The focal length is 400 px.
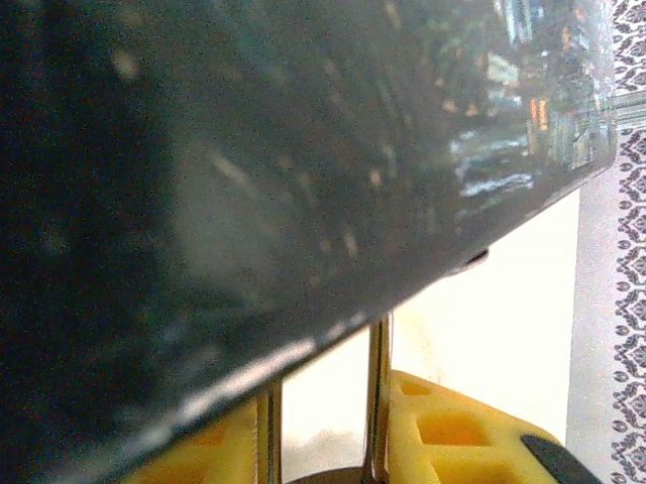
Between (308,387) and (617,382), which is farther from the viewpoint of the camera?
(617,382)

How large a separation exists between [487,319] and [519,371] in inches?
3.64

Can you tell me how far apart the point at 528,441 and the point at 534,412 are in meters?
0.366

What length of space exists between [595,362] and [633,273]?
13.1 centimetres

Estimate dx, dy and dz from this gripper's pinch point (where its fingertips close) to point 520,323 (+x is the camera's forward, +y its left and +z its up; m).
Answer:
(0.237, -0.170, -0.031)

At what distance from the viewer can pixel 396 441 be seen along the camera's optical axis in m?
0.063

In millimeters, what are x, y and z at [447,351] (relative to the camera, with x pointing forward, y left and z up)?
(228, -76, -61)

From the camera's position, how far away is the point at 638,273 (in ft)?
1.726

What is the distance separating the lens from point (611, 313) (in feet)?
1.744

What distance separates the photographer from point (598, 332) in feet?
1.750

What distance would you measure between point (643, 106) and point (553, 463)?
0.714 m

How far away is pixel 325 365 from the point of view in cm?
15.0

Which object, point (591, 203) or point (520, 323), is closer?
point (520, 323)

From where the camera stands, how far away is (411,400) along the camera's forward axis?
2.95 inches

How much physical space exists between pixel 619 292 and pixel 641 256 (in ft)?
0.187

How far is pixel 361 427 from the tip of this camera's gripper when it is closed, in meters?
0.086

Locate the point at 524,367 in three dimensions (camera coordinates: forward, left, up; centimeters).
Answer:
(34.0, -17.9, -10.5)

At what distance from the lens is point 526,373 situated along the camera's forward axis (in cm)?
34.5

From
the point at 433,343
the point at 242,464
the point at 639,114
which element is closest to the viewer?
the point at 242,464

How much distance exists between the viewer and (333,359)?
0.505 ft

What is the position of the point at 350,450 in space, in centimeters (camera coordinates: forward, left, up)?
(16.1, -1.4, -8.4)

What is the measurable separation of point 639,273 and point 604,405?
18.1 centimetres

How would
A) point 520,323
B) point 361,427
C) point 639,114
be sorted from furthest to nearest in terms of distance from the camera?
point 639,114
point 520,323
point 361,427

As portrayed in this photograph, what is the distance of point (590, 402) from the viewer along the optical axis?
1.682 ft

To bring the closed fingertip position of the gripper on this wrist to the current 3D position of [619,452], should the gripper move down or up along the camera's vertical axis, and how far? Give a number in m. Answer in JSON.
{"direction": "down", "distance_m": 0.219}

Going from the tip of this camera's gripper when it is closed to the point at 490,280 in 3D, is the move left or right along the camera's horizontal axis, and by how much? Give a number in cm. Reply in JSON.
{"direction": "right", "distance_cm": 12.2}

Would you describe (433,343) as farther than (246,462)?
Yes
